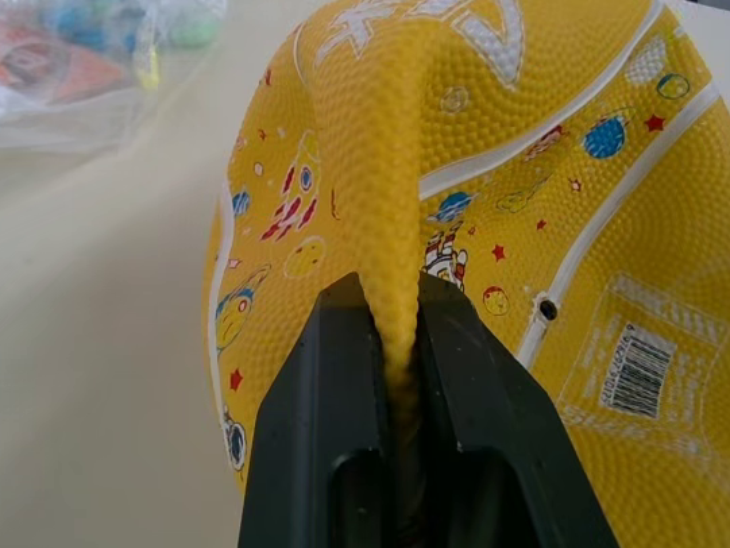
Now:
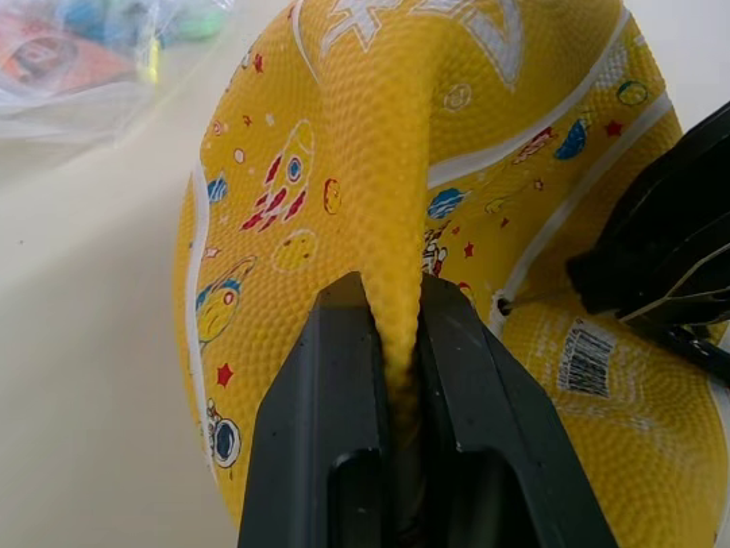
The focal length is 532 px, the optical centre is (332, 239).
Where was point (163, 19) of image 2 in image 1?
[162, 25]
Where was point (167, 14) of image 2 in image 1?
[166, 19]
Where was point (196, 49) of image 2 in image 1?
[192, 55]
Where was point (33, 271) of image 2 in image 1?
[46, 286]
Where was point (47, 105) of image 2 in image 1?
[44, 113]
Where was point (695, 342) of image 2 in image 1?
moved
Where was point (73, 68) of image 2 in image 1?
[67, 74]
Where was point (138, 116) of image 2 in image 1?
[139, 124]
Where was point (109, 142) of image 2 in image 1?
[113, 150]
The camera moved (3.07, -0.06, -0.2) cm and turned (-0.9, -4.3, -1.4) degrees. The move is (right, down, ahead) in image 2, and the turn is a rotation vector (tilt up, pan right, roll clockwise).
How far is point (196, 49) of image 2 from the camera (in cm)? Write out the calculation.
In image 1: (192, 55)
Lens distortion: small
With the camera's turn undone = (192, 55) rotated by (0.9, 4.3, 1.4) degrees = (238, 46)
Shift in x = 238 - 196 = 42 px
Pixels from centre = 238 - 332 = -94 px
Depth = (focal length · move right - pixels from centre · move ahead) / shift = (532 · 3.07 - (-94) · (-0.2)) / 42 = (1633.24 - 18.8) / 42 = 1614.44 / 42 = 38.4 cm
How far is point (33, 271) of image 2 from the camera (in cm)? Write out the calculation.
In image 1: (46, 286)
Lens distortion: small
With the camera's turn undone = (46, 286) rotated by (0.9, 4.3, 1.4) degrees = (95, 270)
Shift in x = 95 - 33 = 62 px
Pixels from centre = 95 - 332 = -237 px
Depth = (focal length · move right - pixels from centre · move ahead) / shift = (532 · 3.07 - (-237) · (-0.2)) / 62 = (1633.24 - 47.4) / 62 = 1585.84 / 62 = 25.6 cm
